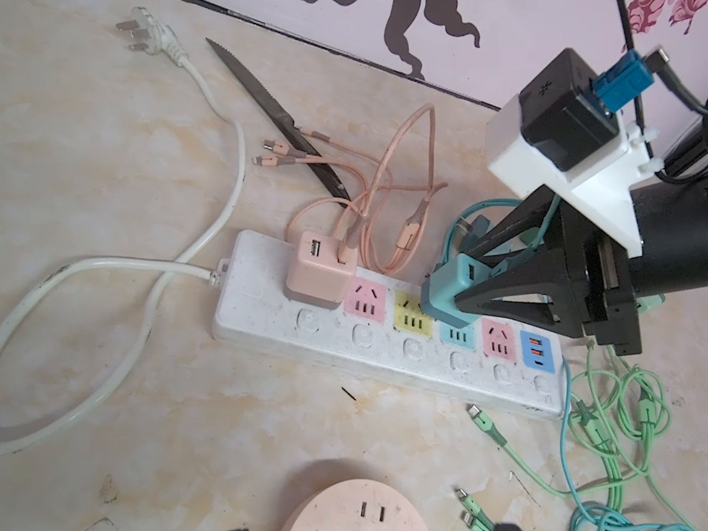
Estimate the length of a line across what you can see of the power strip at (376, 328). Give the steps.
Real size ~ 29.5 cm
Endpoints: (222, 280), (563, 386)
Apparent size = sqrt((563 - 222)**2 + (386 - 280)**2) = 357 px
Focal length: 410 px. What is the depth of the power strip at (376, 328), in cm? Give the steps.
Distance = focal length * real size / apparent size = 410 * 29.5 / 357 = 33.9 cm
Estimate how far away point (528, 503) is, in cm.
33.3
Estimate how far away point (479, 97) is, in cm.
62.3
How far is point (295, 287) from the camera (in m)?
0.276
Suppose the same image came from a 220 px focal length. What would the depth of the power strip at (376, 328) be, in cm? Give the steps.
Distance = focal length * real size / apparent size = 220 * 29.5 / 357 = 18.2 cm
